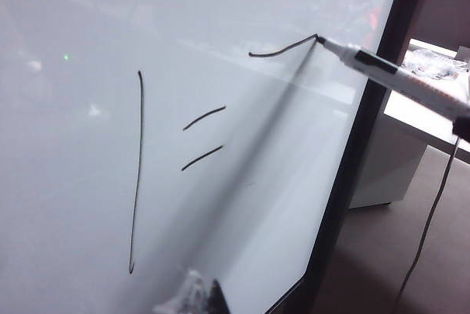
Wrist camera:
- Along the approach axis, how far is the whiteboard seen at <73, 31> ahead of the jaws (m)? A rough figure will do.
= 0.07
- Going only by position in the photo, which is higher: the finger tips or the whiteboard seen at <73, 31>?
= The whiteboard seen at <73, 31>
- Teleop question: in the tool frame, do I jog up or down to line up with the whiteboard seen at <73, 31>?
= up
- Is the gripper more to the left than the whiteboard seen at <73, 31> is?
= No
